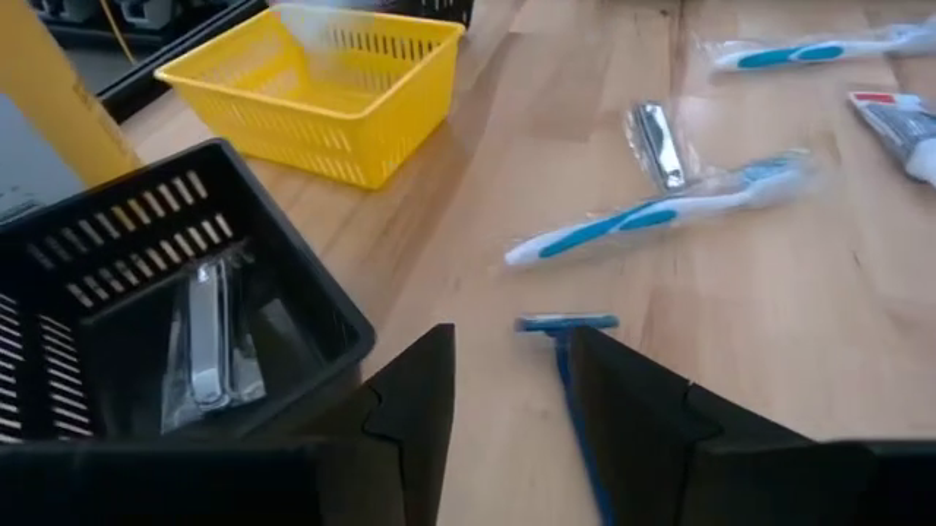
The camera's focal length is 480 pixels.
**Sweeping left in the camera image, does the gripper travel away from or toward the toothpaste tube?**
away from

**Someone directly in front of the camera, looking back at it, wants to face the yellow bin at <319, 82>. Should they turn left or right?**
right

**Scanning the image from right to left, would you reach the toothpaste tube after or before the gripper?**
before

